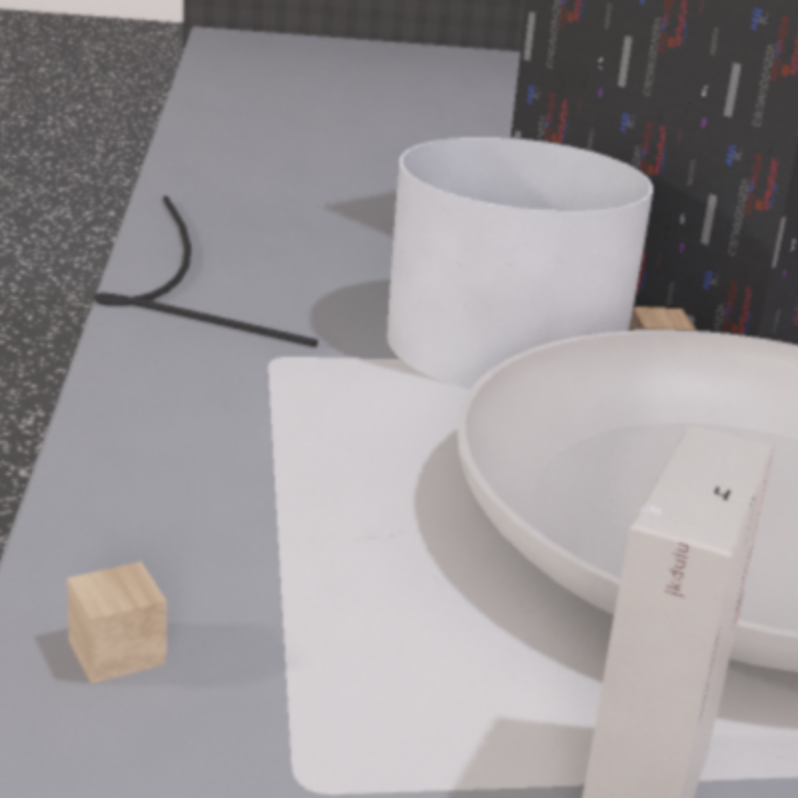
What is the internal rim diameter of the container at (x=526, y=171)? 125 mm.
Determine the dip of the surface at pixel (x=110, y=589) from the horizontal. 0 degrees.
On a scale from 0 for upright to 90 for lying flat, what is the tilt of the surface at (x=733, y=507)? 90 degrees.
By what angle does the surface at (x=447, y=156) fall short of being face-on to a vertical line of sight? 90 degrees.
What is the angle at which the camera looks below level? 26 degrees.
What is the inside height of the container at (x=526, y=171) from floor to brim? 90 mm.
